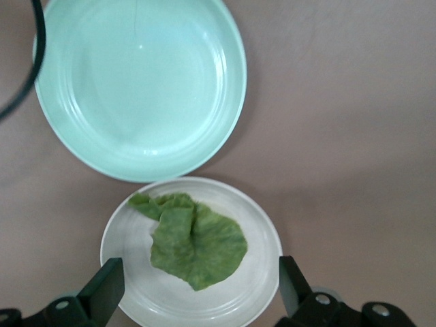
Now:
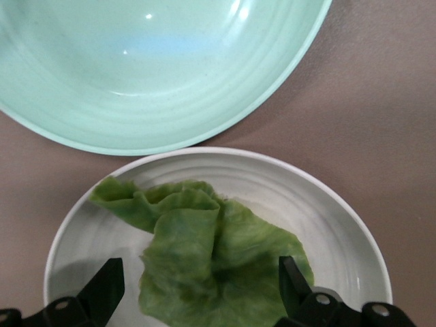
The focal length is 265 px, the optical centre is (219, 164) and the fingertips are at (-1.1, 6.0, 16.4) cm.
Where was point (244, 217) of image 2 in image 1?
[207, 211]
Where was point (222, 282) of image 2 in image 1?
[196, 246]
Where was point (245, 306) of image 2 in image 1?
[209, 260]
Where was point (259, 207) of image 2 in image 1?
[215, 206]
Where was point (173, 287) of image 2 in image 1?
[170, 249]
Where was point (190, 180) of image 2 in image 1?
[178, 192]
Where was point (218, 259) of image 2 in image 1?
[194, 234]
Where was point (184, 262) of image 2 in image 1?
[175, 236]
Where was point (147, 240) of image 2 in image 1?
[156, 225]
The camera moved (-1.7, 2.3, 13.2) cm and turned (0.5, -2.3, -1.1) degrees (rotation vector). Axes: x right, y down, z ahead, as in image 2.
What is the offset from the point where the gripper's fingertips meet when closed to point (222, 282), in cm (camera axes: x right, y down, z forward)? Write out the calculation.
Same point in image 1: (196, 246)
Lens distortion: small
With the camera's turn undone = (196, 246) rotated by (-0.5, 2.3, 1.1) degrees = (205, 248)
Shift in y = 248 - 282 = -34 px
Pixels from centre = 248 - 164 = 84 px
Depth = (focal length · move down - pixels from centre · move ahead) / shift = (265 · 2.3 - 84 · 13.2) / (-34) = (609.5 - 1108.8) / (-34) = -499.3 / (-34) = 14.7 cm
Right of the camera = (x - centre x) · depth / focal length = (222 - 219) · 14.7 / 265 = 0.2 cm
Down from the camera = (y - centre y) · depth / focal length = (282 - 164) · 14.7 / 265 = 6.5 cm
Offset = (right, down, depth) - fingertips = (0.2, 6.5, 14.7) - (-1.1, 6.0, 16.4) = (1.3, 0.5, -1.7) cm
Between the fingers? yes
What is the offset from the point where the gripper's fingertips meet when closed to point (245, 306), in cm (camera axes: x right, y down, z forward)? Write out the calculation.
Same point in image 1: (209, 260)
Lens distortion: small
With the camera's turn undone = (209, 260) rotated by (-0.5, 2.3, 1.1) degrees = (218, 262)
Shift in y = 262 - 306 = -44 px
Pixels from centre = 262 - 164 = 98 px
Depth = (focal length · move down - pixels from centre · move ahead) / shift = (265 · 2.3 - 98 · 13.2) / (-44) = (609.5 - 1293.6) / (-44) = -684.1 / (-44) = 15.5 cm
Right of the camera = (x - centre x) · depth / focal length = (245 - 219) · 15.5 / 265 = 1.5 cm
Down from the camera = (y - centre y) · depth / focal length = (306 - 164) · 15.5 / 265 = 8.3 cm
Offset = (right, down, depth) - fingertips = (1.5, 8.3, 15.5) - (-1.1, 6.0, 16.4) = (2.6, 2.3, -0.9) cm
Between the fingers? no
